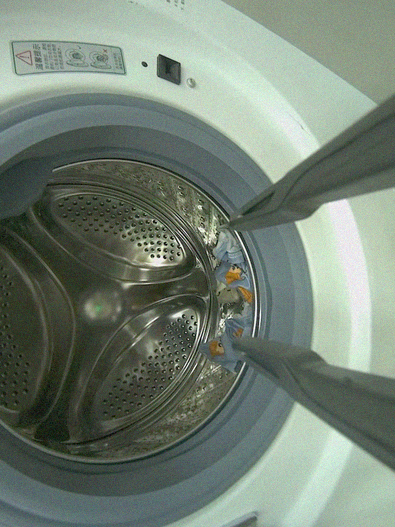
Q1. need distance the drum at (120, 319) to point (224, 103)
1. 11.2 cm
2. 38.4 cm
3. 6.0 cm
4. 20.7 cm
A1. 2.

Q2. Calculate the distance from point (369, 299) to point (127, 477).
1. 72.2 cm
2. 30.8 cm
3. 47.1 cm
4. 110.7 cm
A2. 2.

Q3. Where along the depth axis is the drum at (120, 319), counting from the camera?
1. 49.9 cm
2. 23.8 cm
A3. 1.

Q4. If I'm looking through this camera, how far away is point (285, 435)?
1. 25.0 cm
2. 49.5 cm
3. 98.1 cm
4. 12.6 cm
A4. 1.

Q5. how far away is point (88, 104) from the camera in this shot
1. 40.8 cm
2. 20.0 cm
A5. 2.

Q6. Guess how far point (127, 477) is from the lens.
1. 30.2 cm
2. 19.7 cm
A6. 2.

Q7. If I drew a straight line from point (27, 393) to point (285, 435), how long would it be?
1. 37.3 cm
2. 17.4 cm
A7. 1.

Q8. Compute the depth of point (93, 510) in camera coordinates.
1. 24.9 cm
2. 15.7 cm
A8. 2.

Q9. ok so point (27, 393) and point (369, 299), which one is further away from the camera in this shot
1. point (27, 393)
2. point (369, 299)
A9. 1.

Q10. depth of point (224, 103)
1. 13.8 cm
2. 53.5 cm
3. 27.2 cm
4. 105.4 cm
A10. 3.

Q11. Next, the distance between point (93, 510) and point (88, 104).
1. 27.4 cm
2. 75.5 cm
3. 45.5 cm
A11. 1.

